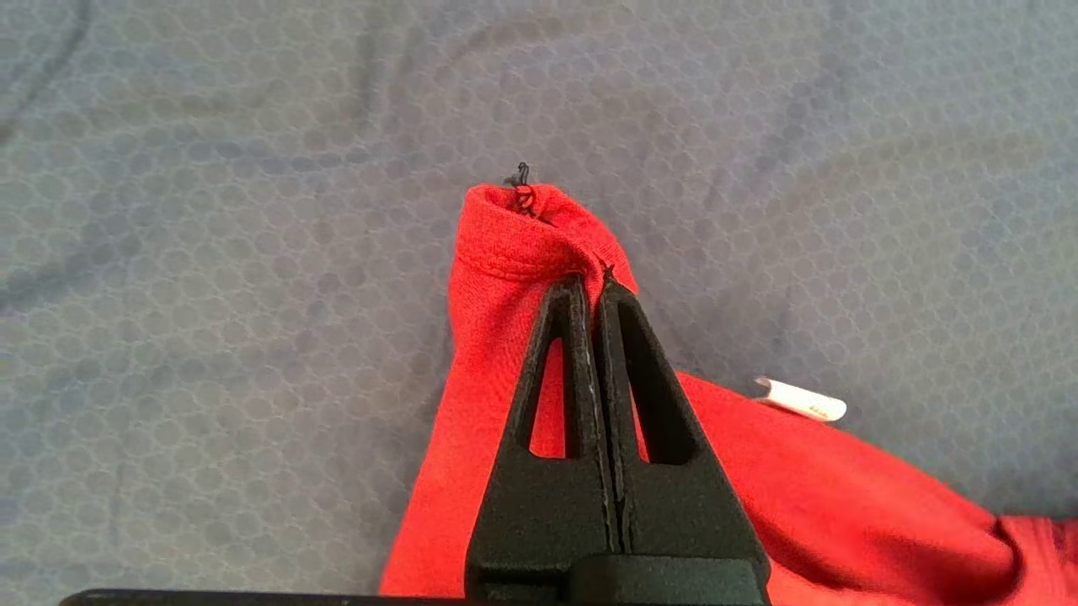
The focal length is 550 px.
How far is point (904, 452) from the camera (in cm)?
19.8
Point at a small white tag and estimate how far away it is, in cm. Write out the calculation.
Pixel: (801, 403)
Edges: (764, 390), (844, 414)
Span in pixels = sqrt((844 - 764)^2 + (414 - 390)^2) = 84 px
Real span: about 2.7 cm
Depth = focal length * real span / span in pixels = 550 * 2.7 / 84 = 17.7 cm
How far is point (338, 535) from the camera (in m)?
0.163
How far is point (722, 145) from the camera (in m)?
0.185
